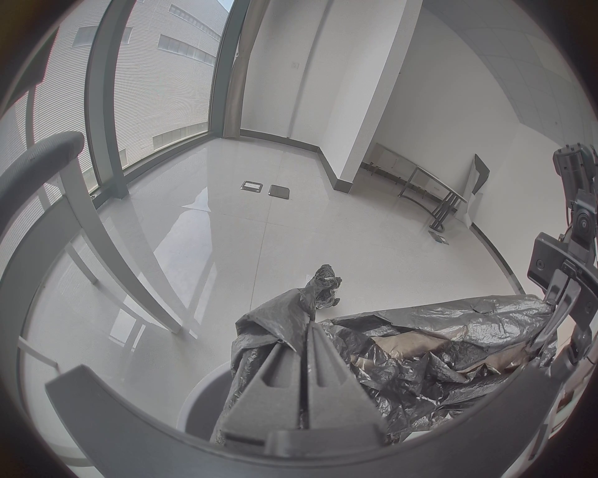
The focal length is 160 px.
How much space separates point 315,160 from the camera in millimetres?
1746

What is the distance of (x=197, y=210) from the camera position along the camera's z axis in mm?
658

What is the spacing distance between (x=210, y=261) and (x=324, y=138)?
201.9 cm

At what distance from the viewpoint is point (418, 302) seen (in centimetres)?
60.4

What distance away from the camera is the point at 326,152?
166.2 cm

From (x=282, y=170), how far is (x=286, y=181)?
0.222m

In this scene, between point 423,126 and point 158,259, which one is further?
point 423,126

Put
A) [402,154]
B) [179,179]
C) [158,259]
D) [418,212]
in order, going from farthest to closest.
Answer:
[402,154], [418,212], [179,179], [158,259]

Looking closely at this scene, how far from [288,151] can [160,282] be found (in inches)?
72.53

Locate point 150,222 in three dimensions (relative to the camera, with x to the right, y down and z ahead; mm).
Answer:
(-626, -76, 527)

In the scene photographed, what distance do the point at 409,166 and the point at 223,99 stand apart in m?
2.558

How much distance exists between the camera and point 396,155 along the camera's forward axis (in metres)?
1.839

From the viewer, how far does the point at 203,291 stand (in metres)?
0.422

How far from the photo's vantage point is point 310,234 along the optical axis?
2.448 ft

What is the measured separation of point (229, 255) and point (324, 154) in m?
1.673

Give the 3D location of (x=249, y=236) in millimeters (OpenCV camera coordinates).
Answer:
(-197, -14, 633)

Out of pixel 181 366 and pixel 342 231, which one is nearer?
pixel 181 366

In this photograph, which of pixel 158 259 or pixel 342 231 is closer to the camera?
pixel 158 259

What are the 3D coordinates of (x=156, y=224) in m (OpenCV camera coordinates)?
(-0.590, -0.064, 0.530)

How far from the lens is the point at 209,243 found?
0.551m

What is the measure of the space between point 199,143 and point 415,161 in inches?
114.20

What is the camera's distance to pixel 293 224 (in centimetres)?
76.8

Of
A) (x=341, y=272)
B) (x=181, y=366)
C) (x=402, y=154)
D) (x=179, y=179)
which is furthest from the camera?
(x=402, y=154)
